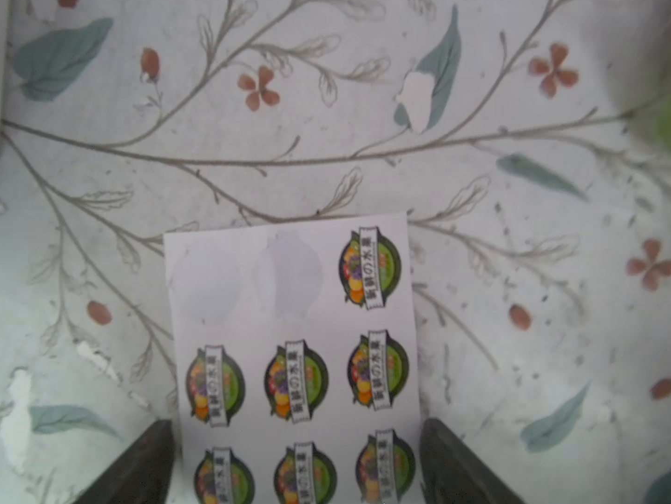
### how far left or right do the fingers have to go to be in line with the white sticker sheet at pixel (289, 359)
0.4 centimeters to the left

### Give the depth of the white sticker sheet relative to the camera.
9.3 centimeters

### Which vertical way does the arm shift, in its camera's picture, to aim straight at the white sticker sheet?
Up

